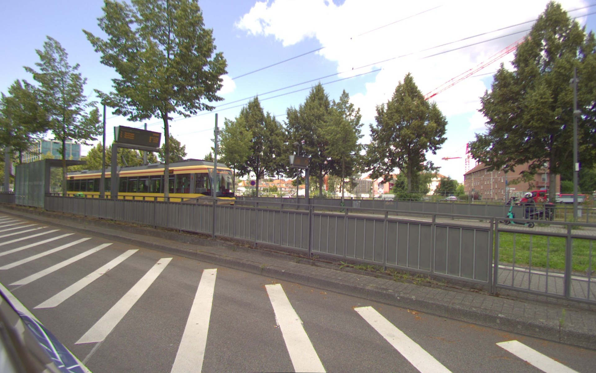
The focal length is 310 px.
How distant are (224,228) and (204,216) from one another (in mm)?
849

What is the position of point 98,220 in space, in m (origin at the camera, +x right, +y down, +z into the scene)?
(-7.42, 1.30, 11.79)

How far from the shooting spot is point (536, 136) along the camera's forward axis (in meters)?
25.1

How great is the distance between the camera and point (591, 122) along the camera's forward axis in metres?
20.3

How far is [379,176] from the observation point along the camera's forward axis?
2949 centimetres

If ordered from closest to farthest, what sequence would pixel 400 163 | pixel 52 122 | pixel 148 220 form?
pixel 148 220
pixel 52 122
pixel 400 163

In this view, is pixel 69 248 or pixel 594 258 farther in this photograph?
pixel 69 248

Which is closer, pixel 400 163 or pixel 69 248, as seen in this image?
pixel 69 248

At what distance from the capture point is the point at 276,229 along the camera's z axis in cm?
612

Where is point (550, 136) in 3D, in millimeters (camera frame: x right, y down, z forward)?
(18492, -3390, 22238)

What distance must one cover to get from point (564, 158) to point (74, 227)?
28878 millimetres

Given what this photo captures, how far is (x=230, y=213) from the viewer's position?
7.05m

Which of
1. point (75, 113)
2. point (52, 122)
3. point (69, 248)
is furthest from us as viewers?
point (75, 113)

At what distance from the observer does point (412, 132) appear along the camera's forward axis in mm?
25951

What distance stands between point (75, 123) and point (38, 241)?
994cm

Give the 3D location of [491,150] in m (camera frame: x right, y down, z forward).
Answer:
(15.45, -2.64, 24.10)

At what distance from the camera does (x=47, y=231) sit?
1175 centimetres

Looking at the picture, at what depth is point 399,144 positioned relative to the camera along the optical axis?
26872mm

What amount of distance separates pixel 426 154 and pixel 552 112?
9771 millimetres

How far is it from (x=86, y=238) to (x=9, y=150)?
23433mm

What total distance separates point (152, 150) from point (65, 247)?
529 centimetres

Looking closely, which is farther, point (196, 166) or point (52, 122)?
point (196, 166)

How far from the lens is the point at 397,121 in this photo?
2635cm
